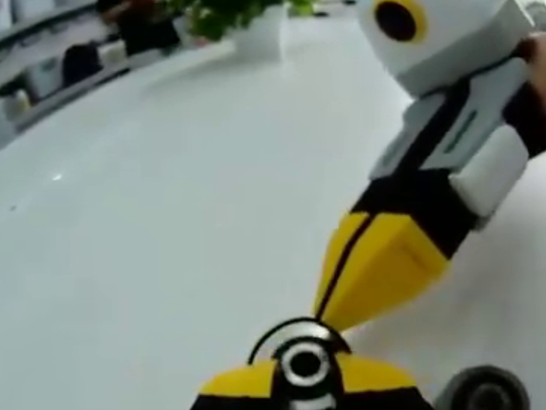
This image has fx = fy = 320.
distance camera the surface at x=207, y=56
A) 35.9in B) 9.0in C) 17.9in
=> A
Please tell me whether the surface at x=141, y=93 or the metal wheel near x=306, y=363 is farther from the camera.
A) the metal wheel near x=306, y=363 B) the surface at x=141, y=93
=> B
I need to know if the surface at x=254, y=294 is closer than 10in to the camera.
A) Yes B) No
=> A
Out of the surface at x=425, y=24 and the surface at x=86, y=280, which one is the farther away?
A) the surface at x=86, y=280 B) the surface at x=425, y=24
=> A
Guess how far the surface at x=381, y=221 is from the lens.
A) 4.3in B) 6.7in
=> A
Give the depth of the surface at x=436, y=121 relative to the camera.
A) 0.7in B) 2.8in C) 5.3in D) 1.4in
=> C
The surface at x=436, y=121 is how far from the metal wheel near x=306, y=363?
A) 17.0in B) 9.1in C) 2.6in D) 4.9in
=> D
